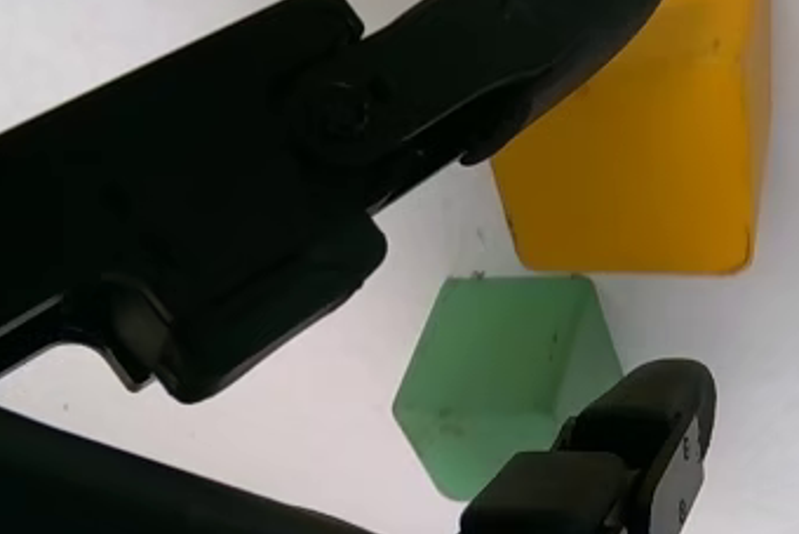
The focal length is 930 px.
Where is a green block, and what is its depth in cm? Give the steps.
Position in the image: (515, 354)
Edge pixels: (401, 426), (597, 301)
Span in the image = √((597 - 401)² + (426 - 301)²) = 232 px
Actual span ≈ 6.5 cm
Distance from the camera = focal length · actual span / span in the image = 930 · 6.5 / 232 = 26.1 cm
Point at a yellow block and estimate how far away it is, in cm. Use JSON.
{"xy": [640, 175], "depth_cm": 16.7}
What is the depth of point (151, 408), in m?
0.411
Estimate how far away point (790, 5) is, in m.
0.184
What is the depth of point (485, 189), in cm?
24.9
